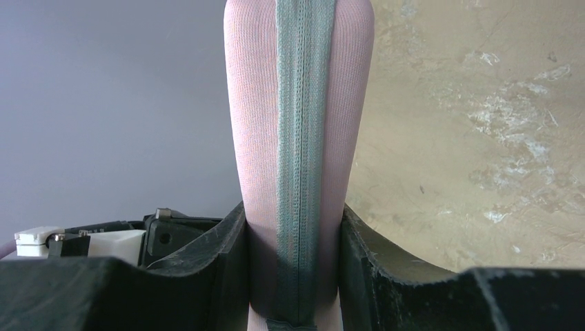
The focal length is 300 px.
The spot at pixel [570, 139] and the grey strip at pixel [305, 138] sit about 39 cm from each other.
The spot at pixel [146, 68] and the spot at pixel [91, 114] sit about 15 cm from each other.
The spot at pixel [456, 129] and the spot at pixel [186, 241] sit about 40 cm from each other.
The spot at pixel [415, 28] and the spot at pixel [318, 201] sit about 47 cm from each other.
The spot at pixel [570, 139] lies at roughly 33 cm from the camera.
